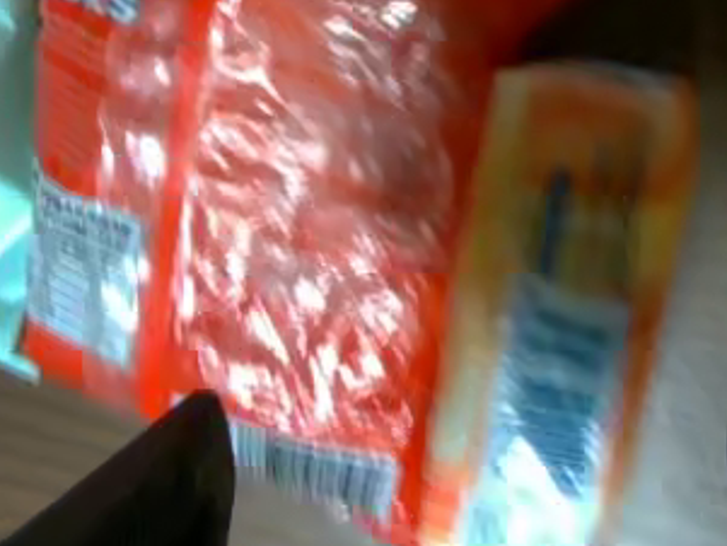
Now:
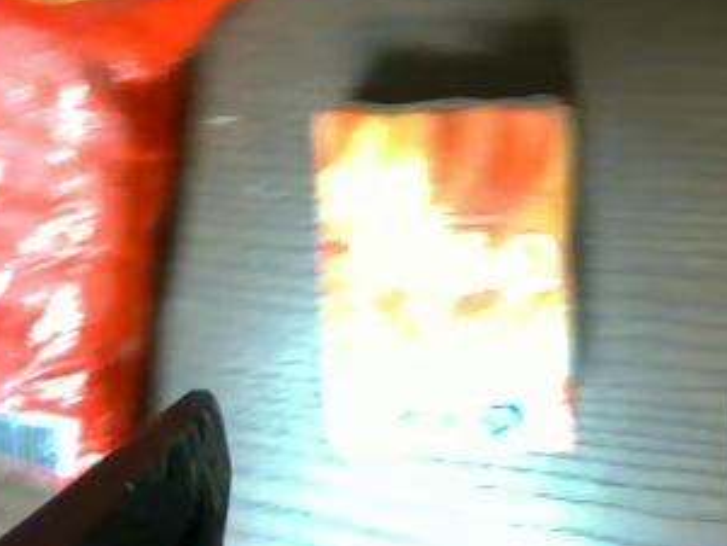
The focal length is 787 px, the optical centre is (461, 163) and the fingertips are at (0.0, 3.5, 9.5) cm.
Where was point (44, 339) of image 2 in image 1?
[366, 363]
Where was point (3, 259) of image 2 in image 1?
[324, 263]
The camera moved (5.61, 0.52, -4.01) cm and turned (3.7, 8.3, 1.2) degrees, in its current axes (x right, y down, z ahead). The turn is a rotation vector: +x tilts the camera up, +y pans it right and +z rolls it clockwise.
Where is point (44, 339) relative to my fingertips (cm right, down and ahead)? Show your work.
In image 1: (366, 363)
Lens distortion: small
Without the rotation = (366, 363) rotated by (-3.7, -8.3, -1.2) degrees = (249, 428)
Shift in x = 249 − 44 = 205 px
Pixels from centre = 249 − 461 = -212 px
Depth = (focal length × move right − pixels from centre × move ahead) / shift = (787 × 5.61 − (-212) × (-4.01)) / 205 = (4415.07 − 850.12) / 205 = 3564.95 / 205 = 17.4 cm
Right of the camera = (x − centre x) × depth / focal length = (44 − 461) × 17.4 / 787 = -9.2 cm
Down from the camera = (y − centre y) × depth / focal length = (339 − 163) × 17.4 / 787 = 3.9 cm
From the fingertips = (right, down, depth) − fingertips = (-9.2, 3.9, 17.4) − (0.0, 3.5, 9.5) = (-9.2, 0.4, 7.9) cm
Between the fingers? no
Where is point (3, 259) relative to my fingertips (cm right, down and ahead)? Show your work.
In image 1: (324, 263)
Lens distortion: small
Without the rotation = (324, 263) rotated by (-3.7, -8.3, -1.2) degrees = (203, 324)
Shift in x = 203 − 3 = 200 px
Pixels from centre = 203 − 461 = -258 px
Depth = (focal length × move right − pixels from centre × move ahead) / shift = (787 × 5.61 − (-258) × (-4.01)) / 200 = (4415.07 − 1034.58) / 200 = 3380.49 / 200 = 16.9 cm
Right of the camera = (x − centre x) × depth / focal length = (3 − 461) × 16.9 / 787 = -9.8 cm
Down from the camera = (y − centre y) × depth / focal length = (259 − 163) × 16.9 / 787 = 2.1 cm
From the fingertips = (right, down, depth) − fingertips = (-9.8, 2.1, 16.9) − (0.0, 3.5, 9.5) = (-9.8, -1.4, 7.4) cm
Between the fingers? no
